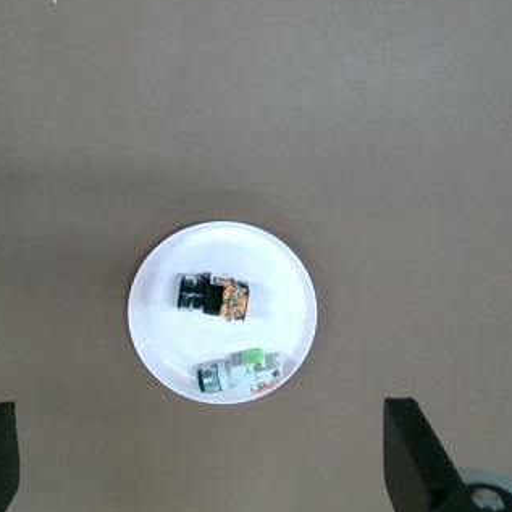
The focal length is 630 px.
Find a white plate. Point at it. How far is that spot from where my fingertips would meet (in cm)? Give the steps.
Where the fingertips would meet: pixel (199, 412), depth ≈ 16.4 cm
White plate: pixel (175, 339), depth ≈ 62.6 cm
Forward = object depth − fingertip depth = 62.6 − 16.4 = 46.2 cm
Right of the fingertips ≈ -5.5 cm
Down from the fingertips ≈ 9.5 cm
Total distance = √(forward² + right² + down²) = √(46.2² + (-5.5)² + 9.5²) = 47.5 cm
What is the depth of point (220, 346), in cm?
62.8
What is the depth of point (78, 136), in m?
0.607
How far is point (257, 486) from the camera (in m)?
0.650
